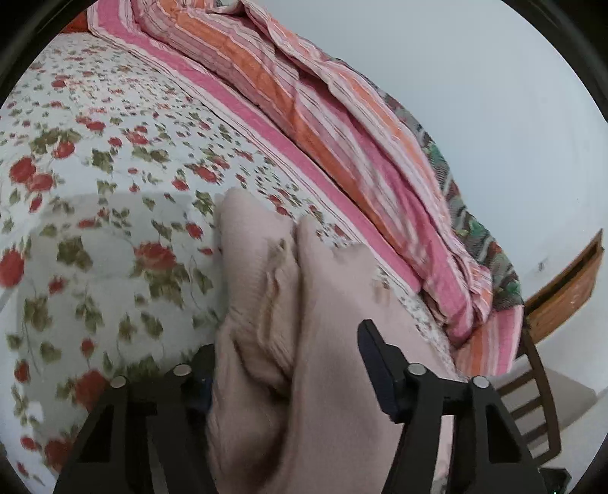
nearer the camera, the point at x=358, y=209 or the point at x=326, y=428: The point at x=326, y=428
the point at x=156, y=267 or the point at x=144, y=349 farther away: The point at x=156, y=267
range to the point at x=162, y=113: 18 centimeters
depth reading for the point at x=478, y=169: 56 centimeters
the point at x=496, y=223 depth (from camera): 60 centimeters
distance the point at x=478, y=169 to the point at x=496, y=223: 20 centimeters
